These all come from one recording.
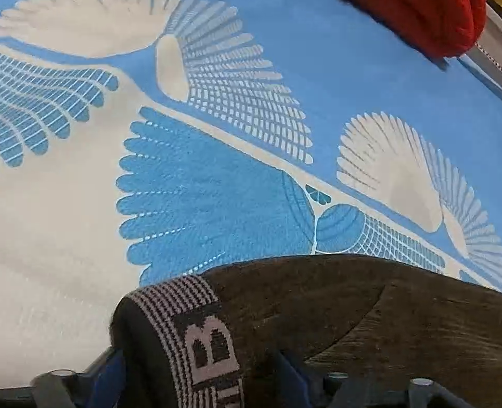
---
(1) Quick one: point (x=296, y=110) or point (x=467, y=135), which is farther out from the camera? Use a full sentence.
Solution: Of point (x=467, y=135) and point (x=296, y=110), the one sitting further away is point (x=467, y=135).
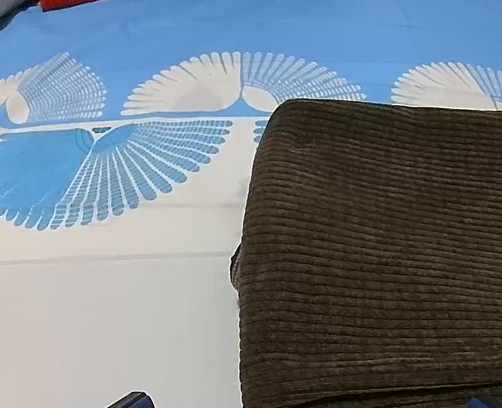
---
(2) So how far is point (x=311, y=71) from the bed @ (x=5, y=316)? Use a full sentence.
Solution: A straight line from point (x=311, y=71) to the bed @ (x=5, y=316) would be 442 millimeters long.
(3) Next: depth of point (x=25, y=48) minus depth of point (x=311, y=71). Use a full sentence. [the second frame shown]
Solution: Point (x=25, y=48) is farther from the camera than point (x=311, y=71) by 122 millimeters.
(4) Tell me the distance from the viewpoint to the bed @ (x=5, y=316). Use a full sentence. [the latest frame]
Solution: Looking through the camera, the bed @ (x=5, y=316) is about 344 millimeters away.
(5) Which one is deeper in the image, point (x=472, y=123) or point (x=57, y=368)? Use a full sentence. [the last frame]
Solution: From the camera's viewpoint, the farther of point (x=57, y=368) and point (x=472, y=123) is point (x=472, y=123).
